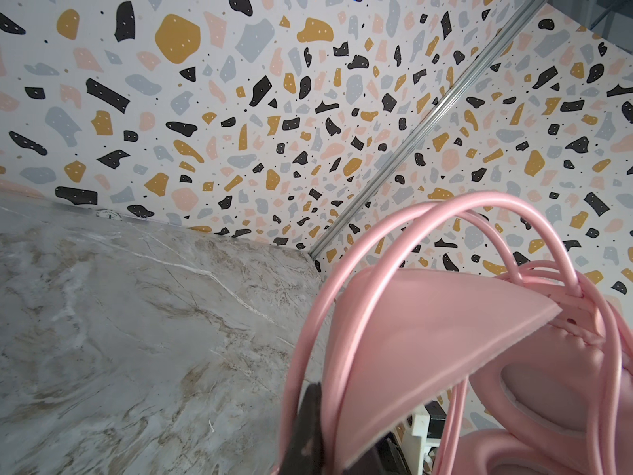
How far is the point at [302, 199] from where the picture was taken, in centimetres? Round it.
About 81 centimetres.

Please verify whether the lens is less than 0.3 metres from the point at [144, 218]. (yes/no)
No.

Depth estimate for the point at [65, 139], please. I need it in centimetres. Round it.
About 46 centimetres.

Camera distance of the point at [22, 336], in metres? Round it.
About 0.34 metres.

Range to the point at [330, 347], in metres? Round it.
About 0.08 metres.

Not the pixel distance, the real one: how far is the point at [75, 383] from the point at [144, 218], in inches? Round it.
About 14 inches.

